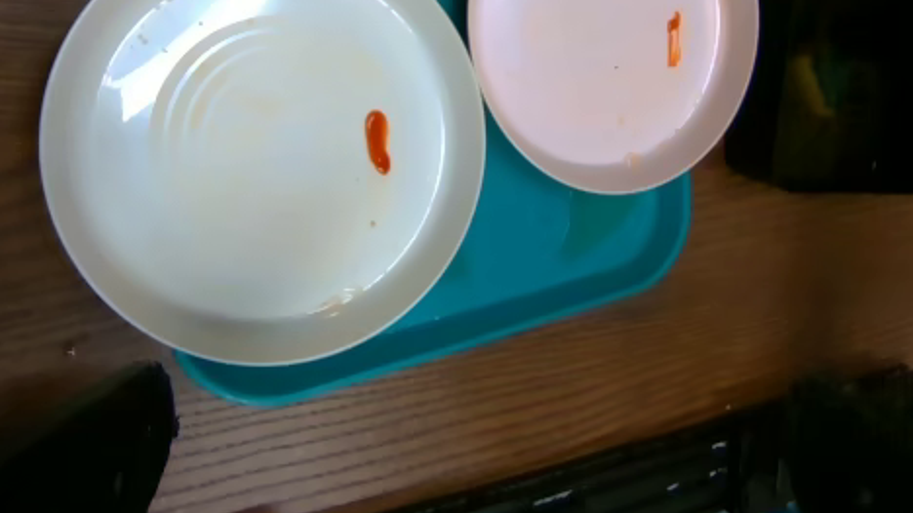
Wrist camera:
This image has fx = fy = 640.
1. Along the tool's pointing axis, how far past the tip is the turquoise tray seen at (x=623, y=256)?
26.2 centimeters or so.
2. The turquoise tray seen at (x=623, y=256), left of the hand or right of it?
Right for the turquoise tray seen at (x=623, y=256).
